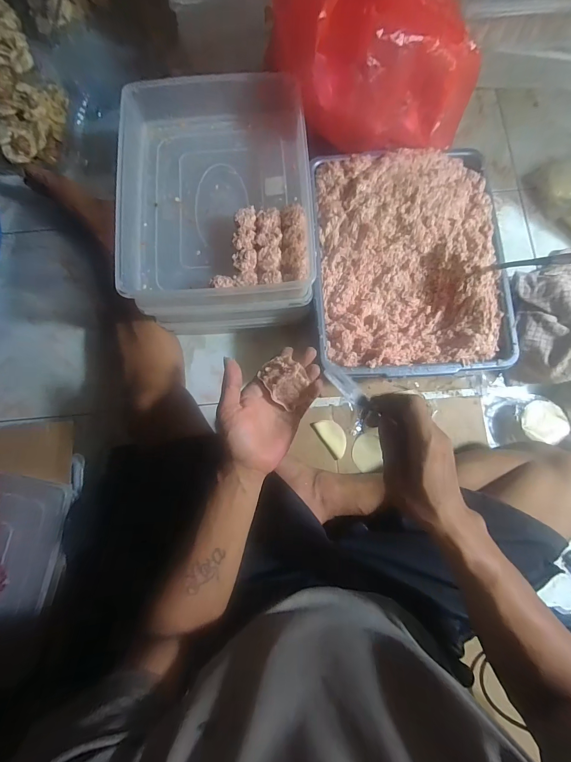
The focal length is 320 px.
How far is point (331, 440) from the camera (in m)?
0.598
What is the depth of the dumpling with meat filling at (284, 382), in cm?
40.7
